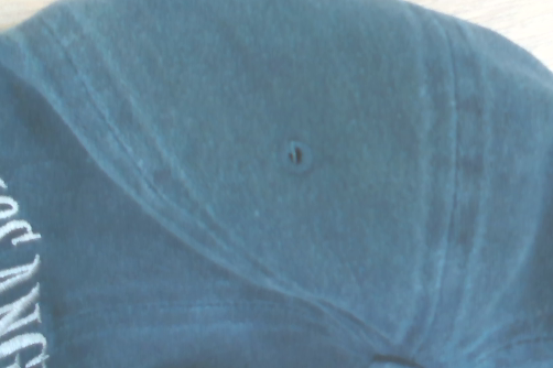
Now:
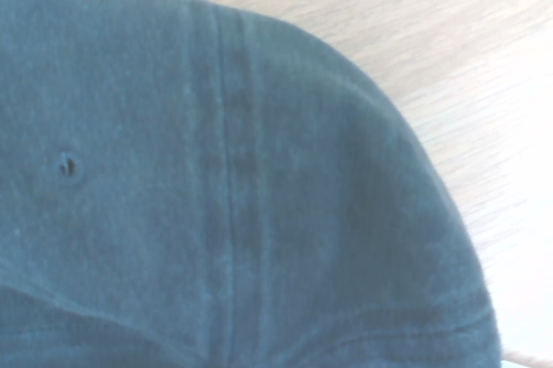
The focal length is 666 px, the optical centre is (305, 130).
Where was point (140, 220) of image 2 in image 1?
[367, 211]
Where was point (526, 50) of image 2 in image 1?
out of view
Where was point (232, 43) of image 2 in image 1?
[461, 49]
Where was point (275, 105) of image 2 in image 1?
[504, 112]
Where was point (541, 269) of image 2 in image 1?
out of view
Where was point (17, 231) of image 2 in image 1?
[252, 212]
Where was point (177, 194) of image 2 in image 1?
[405, 189]
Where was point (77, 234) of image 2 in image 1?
[307, 218]
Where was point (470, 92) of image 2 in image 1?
out of view
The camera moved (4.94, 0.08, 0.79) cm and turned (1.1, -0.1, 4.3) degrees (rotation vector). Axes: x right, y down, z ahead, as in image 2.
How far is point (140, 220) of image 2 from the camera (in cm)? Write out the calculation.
Same point in image 1: (367, 211)
Lens distortion: small
Without the rotation = (367, 211) rotated by (-1.1, 0.1, -4.3) degrees = (375, 219)
Disparity in x = 375 − 140 = 235 px
Pixels from centre = 375 − 305 = 70 px
Depth = (focal length × move right − pixels from centre × move ahead) ÷ disparity = (666 × 4.94 − 70 × 0.79) ÷ 235 = (3290.04 − 55.3) ÷ 235 = 3234.74 ÷ 235 = 13.8 cm
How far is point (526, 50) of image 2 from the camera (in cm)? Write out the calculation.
Same point in image 1: out of view, so can't triangulate
Depth by eye ≈ 21.3 cm
